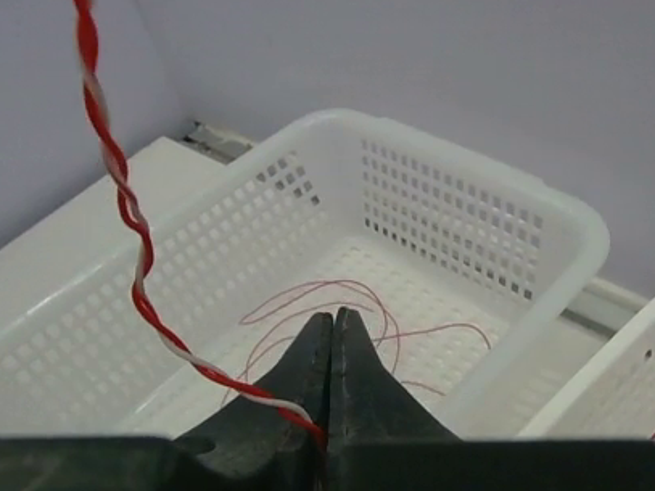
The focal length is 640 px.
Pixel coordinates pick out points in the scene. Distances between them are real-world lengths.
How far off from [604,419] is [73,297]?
32.5cm

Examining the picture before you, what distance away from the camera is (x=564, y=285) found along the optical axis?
12.28 inches

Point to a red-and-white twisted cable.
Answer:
(107, 127)

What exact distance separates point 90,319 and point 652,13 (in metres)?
0.376

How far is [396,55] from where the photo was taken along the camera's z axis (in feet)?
1.448

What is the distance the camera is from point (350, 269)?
19.74 inches

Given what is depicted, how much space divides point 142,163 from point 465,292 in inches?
16.69

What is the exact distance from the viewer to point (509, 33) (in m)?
0.359

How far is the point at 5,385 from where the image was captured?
1.333 feet

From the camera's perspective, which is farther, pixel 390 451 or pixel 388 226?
pixel 388 226

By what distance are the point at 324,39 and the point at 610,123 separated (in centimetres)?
23.1

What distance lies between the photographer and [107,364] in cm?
44.3

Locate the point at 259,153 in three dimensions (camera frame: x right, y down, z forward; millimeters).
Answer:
(-49, -68, 472)

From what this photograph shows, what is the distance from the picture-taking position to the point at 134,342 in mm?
451

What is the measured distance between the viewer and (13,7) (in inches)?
23.96

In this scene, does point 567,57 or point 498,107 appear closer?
point 567,57

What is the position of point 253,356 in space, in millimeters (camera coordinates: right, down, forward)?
(-53, 80, 465)
